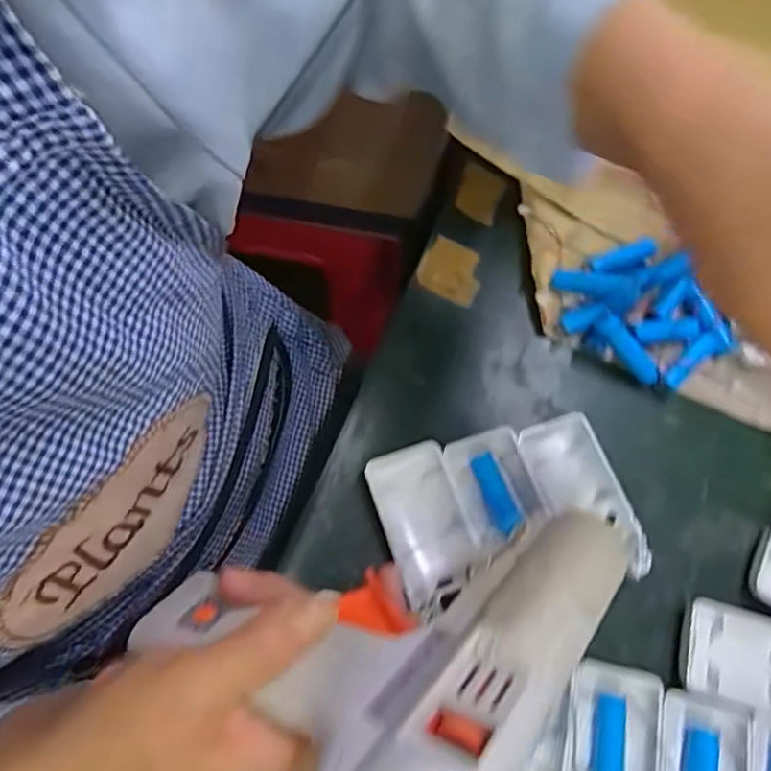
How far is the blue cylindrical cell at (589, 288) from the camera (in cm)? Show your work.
Endpoints: (550, 282), (638, 294)
Real size ≈ 5.6 cm
Size in the image = √((638 − 550)² + (294 − 282)²) = 89 px
Focal length ≈ 580 px
Depth = focal length × real size / size in the image = 580 × 5.6 / 89 = 36.5 cm
